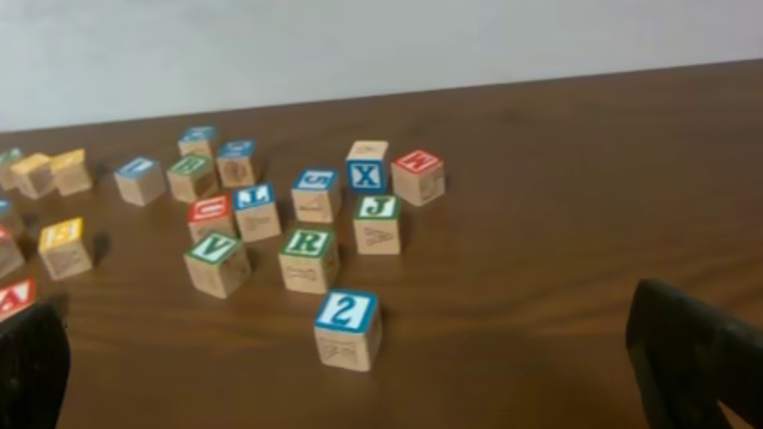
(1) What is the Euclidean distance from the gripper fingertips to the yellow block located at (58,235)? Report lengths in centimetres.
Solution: 38.4 centimeters
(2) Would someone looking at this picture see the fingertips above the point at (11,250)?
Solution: no
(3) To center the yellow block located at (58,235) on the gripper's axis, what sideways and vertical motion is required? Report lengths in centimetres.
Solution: left: 20.9 centimeters / down: 16.7 centimeters
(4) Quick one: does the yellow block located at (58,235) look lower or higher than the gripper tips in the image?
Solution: higher
